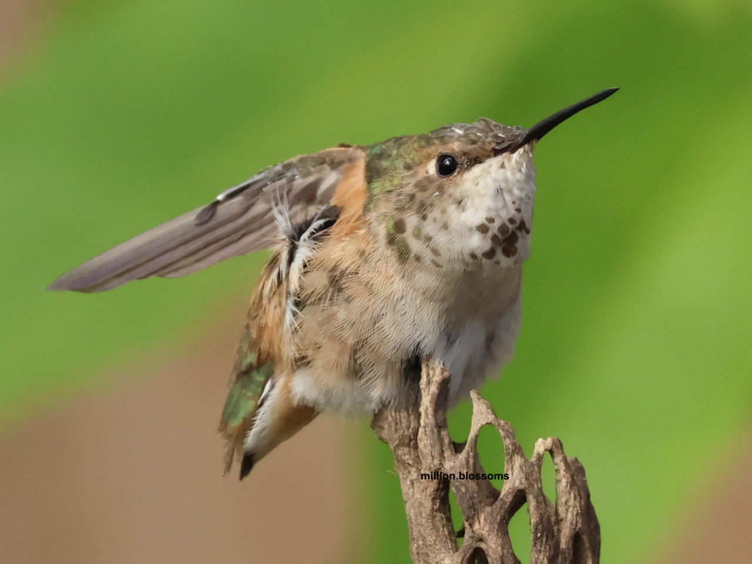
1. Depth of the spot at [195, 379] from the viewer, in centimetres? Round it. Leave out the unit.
22
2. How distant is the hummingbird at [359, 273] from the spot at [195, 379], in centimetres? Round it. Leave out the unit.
8
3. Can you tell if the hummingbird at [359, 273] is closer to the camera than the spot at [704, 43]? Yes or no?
Yes
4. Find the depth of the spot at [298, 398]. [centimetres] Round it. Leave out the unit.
16
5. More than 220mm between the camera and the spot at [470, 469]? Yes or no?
No
